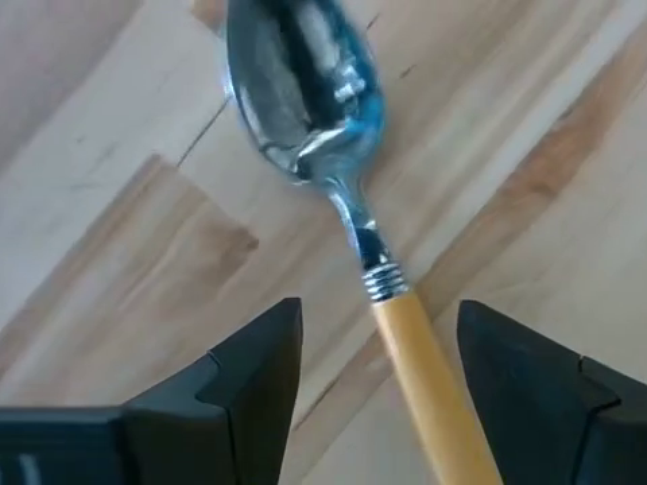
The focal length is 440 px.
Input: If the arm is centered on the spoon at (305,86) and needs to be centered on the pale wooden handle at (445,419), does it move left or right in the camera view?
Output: right
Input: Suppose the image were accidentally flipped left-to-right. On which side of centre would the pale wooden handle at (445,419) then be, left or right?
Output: left
